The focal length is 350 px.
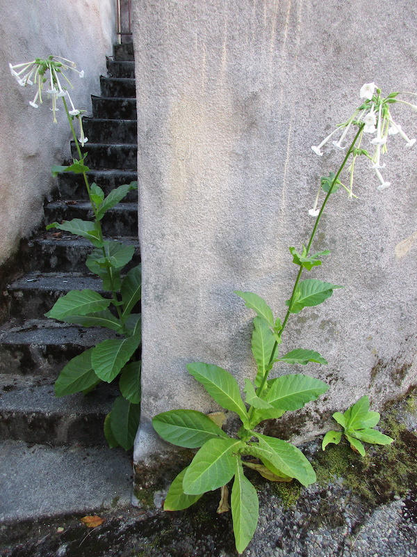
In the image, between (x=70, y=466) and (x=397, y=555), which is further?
(x=70, y=466)

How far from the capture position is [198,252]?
1653 mm

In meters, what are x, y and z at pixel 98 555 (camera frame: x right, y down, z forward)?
(-0.51, 1.28, 1.64)

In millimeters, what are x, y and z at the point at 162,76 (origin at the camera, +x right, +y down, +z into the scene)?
(-183, -810, 1420)

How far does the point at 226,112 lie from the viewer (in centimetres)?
149

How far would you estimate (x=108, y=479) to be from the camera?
2.04 meters

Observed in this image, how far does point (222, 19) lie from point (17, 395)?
2470 millimetres

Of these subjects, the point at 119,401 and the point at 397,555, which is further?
the point at 119,401

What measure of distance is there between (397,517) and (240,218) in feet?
5.48

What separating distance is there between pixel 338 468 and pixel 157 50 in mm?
2233

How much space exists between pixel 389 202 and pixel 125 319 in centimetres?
164

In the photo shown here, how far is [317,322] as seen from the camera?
188 centimetres

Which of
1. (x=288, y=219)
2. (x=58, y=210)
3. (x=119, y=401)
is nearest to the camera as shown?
(x=288, y=219)

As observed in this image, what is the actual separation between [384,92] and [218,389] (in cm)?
155

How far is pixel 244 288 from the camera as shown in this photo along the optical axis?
1.74m

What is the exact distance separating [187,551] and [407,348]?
166 centimetres

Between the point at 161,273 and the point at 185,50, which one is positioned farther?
the point at 161,273

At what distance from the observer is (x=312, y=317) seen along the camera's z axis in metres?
1.86

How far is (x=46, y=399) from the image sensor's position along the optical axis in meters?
2.37

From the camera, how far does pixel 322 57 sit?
148 cm

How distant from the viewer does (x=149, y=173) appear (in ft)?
4.99

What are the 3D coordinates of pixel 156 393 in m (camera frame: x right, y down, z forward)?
(-0.27, 0.59, 1.84)

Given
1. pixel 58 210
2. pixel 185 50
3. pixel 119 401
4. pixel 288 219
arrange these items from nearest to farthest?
pixel 185 50 → pixel 288 219 → pixel 119 401 → pixel 58 210
